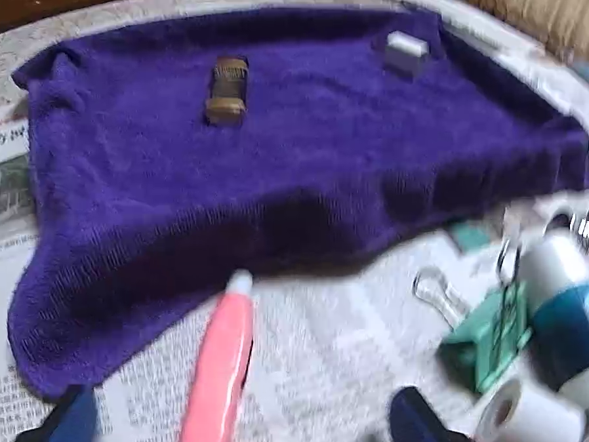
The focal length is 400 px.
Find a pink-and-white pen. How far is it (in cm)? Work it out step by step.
Location: (213, 403)
Endpoints: (187, 393), (240, 404)
Span in pixels = sqrt((240 - 187)**2 + (404 - 393)**2) = 54 px
Physical span ~ 1.6 cm
Depth = focal length * physical span / span in pixels = 400 * 1.6 / 54 = 11.9 cm
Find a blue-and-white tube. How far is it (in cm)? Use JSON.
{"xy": [570, 324], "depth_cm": 11.9}
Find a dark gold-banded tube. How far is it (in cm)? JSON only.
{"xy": [227, 92], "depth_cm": 21.7}
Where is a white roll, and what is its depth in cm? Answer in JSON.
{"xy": [531, 433], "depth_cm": 9.7}
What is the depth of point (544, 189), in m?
0.20
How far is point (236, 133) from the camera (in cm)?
20.9
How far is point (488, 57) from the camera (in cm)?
25.3
